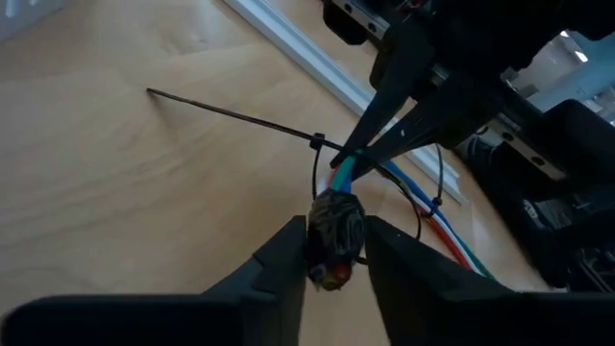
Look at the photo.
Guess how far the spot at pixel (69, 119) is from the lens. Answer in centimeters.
12.2
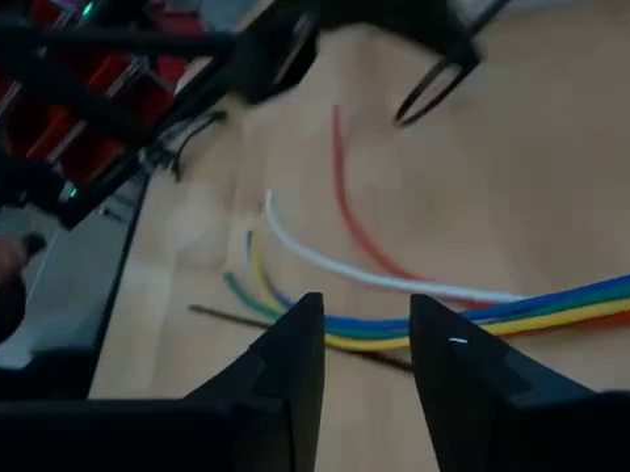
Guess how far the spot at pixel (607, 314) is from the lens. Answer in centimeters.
16.3
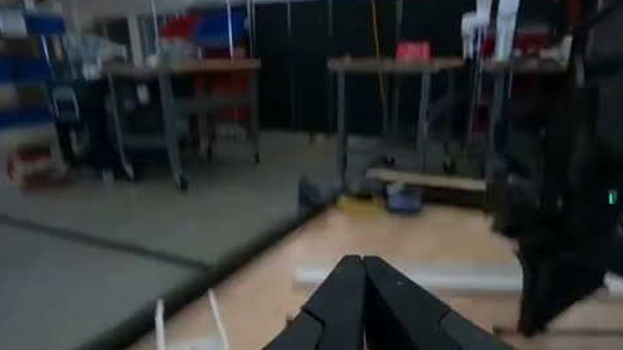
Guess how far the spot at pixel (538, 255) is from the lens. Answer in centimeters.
37.5
